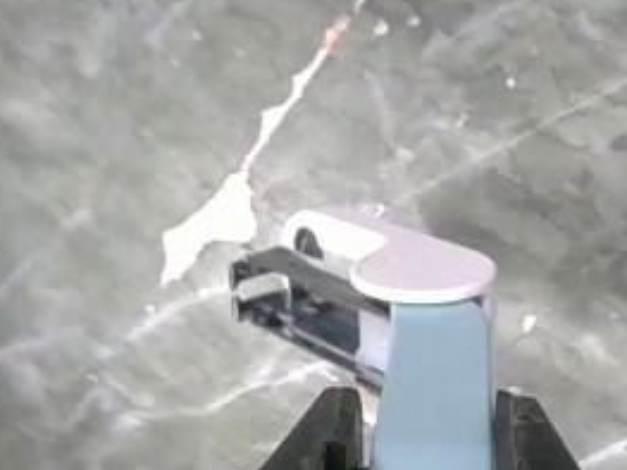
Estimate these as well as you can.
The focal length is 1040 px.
Tell me which of the point at <227, 361> and the point at <494, 34> is more distant from the lens.
A. the point at <494, 34>
B. the point at <227, 361>
Answer:
B. the point at <227, 361>
Camera distance of the point at <554, 366>?
A. 165 millimetres
B. 249 millimetres
C. 110 millimetres
D. 374 millimetres
Answer:
B. 249 millimetres
I'd like the distance from the camera to the point at <342, 70>.
A. 76 millimetres
B. 41 millimetres
C. 142 millimetres
D. 267 millimetres
Answer:
D. 267 millimetres
Give an estimate of the distance between the point at <227, 361> and the point at <485, 370>.
A. 150 millimetres
B. 74 millimetres
Answer:
A. 150 millimetres
What is the true 3D distance from the point at <554, 366> to the point at <418, 10>?
A. 245 millimetres
B. 94 millimetres
C. 395 millimetres
D. 151 millimetres
Answer:
B. 94 millimetres
